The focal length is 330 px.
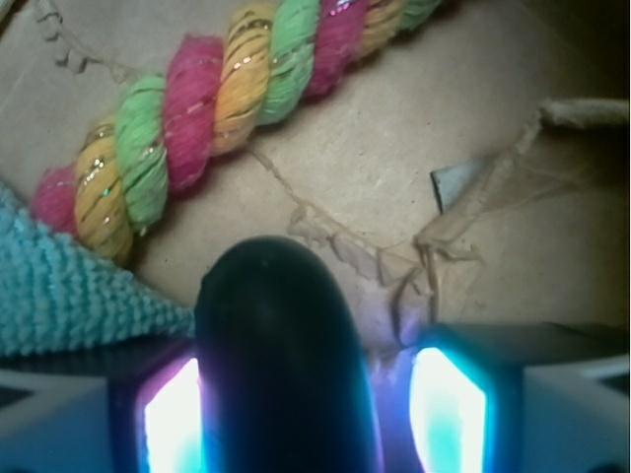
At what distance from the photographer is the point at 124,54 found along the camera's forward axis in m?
0.054

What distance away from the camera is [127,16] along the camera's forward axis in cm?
5.4

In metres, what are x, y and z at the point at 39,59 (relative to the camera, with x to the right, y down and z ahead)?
(-0.048, -0.033, 0.054)

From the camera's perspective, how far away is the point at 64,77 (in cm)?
5.4

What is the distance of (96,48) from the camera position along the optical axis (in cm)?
5.4

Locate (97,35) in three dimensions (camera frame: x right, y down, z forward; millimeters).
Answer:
(-36, -37, 54)

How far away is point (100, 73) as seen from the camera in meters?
0.054

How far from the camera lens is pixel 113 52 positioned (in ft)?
0.178

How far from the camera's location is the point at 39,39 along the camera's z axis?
5.4 cm

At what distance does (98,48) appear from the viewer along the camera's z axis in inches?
2.14

